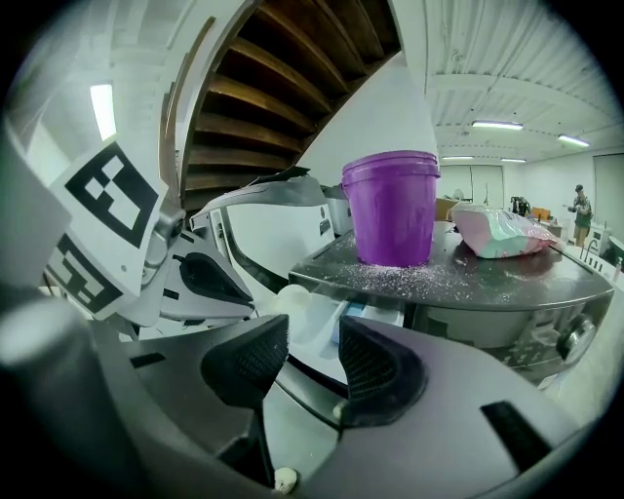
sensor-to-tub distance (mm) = 187
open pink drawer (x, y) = can't see any open pink drawer
